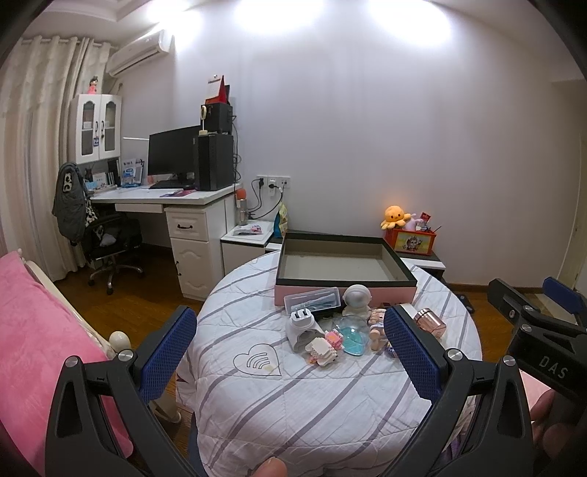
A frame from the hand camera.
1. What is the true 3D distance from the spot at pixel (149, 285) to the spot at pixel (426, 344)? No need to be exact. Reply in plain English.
My estimate is 6 feet.
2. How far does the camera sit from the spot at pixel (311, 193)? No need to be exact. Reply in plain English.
Roughly 5 feet from the viewpoint.
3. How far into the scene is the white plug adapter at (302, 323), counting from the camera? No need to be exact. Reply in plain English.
I'd say 1 foot.
